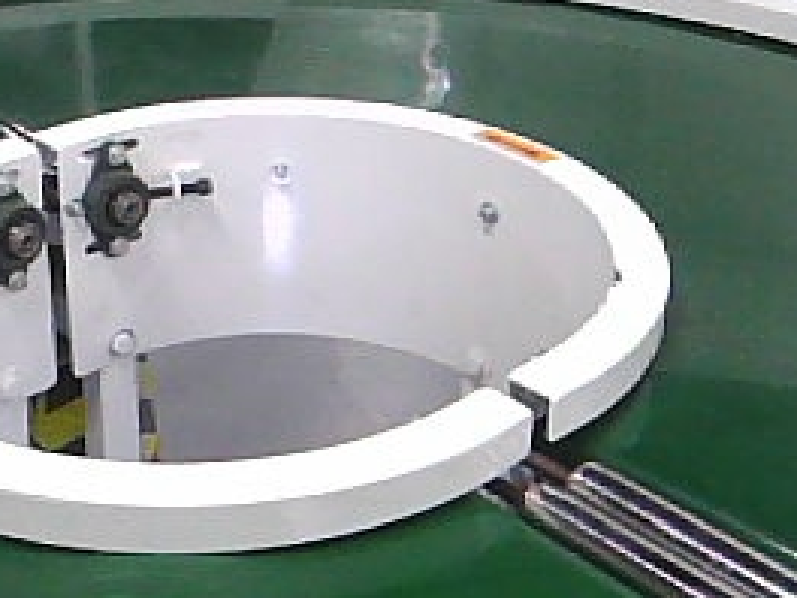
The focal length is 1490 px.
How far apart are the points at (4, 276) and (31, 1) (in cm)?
63.1
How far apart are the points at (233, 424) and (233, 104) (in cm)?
109.6
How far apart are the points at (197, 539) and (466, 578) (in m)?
0.15
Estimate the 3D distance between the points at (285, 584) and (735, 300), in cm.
47.0
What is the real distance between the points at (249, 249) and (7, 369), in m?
0.25
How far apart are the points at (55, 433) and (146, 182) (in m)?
0.72
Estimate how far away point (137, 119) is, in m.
1.32
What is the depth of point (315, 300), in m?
1.41
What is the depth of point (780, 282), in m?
1.13
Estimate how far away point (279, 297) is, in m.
1.41
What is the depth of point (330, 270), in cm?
139.1
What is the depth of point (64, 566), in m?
0.82
